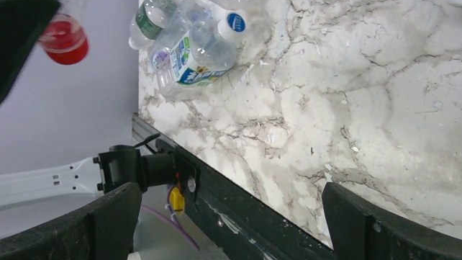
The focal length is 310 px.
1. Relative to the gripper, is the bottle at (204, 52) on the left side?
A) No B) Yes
B
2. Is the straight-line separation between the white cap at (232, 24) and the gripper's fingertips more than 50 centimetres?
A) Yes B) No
B
